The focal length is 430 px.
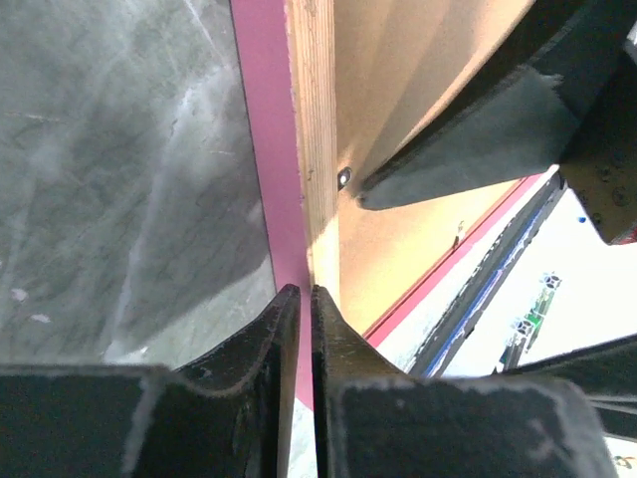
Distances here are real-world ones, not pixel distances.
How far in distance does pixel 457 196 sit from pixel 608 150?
0.413ft

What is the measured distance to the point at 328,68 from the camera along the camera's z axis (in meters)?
0.109

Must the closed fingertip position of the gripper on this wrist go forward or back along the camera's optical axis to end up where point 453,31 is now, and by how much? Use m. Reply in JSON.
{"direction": "forward", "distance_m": 0.023}

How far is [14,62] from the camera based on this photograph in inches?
3.08

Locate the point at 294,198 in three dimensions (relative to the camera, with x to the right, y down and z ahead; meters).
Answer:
(-0.007, -0.012, 0.128)

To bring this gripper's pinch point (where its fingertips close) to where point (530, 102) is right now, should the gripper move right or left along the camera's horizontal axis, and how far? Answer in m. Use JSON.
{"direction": "right", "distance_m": 0.069}

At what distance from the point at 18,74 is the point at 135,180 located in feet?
0.109

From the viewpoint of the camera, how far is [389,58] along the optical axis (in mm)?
148

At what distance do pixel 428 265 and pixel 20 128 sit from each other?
240 millimetres

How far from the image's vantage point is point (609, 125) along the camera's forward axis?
0.135 m

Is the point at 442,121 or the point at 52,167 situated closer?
the point at 52,167

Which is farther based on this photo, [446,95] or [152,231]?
[446,95]

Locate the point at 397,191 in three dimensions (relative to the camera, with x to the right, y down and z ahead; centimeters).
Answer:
(2.9, -1.7, 15.4)

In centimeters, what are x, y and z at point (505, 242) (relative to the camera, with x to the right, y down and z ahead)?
(18.9, 0.3, 43.2)

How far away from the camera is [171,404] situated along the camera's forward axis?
0.040m

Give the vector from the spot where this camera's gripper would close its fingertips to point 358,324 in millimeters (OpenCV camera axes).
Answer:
(27, 29, 88)

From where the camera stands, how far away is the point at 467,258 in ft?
1.166

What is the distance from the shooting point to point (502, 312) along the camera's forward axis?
23.92 inches

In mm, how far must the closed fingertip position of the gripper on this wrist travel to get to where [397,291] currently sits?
125

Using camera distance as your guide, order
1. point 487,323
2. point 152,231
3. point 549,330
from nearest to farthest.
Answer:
1. point 152,231
2. point 487,323
3. point 549,330

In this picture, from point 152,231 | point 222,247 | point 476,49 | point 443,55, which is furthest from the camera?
point 476,49

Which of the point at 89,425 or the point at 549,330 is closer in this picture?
the point at 89,425

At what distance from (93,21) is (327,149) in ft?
0.209

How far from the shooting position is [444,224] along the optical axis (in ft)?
0.874

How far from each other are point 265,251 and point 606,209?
11.9cm

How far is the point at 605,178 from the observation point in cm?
14.2
